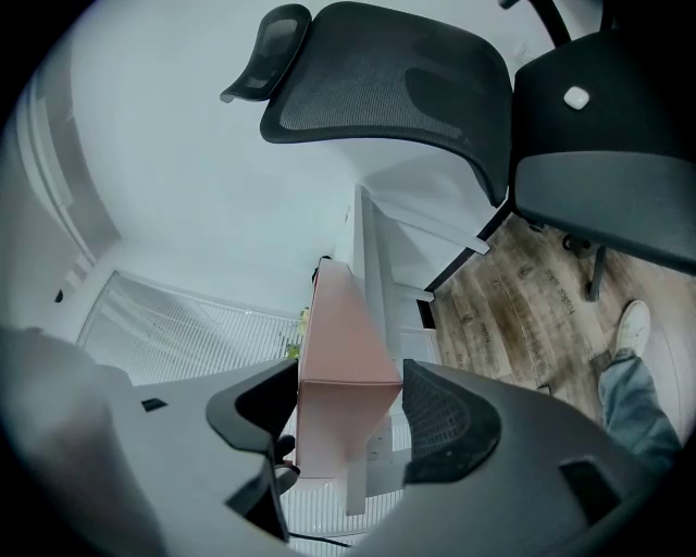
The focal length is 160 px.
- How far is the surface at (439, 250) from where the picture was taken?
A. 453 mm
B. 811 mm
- B
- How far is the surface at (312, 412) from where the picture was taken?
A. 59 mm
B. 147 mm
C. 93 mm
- C
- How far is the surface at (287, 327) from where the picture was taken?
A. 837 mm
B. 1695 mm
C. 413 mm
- A
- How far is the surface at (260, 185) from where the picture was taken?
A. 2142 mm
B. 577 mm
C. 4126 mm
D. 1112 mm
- B
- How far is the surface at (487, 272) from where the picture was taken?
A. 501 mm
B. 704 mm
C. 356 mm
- B
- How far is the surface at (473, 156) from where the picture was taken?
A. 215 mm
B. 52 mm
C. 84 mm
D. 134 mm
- A
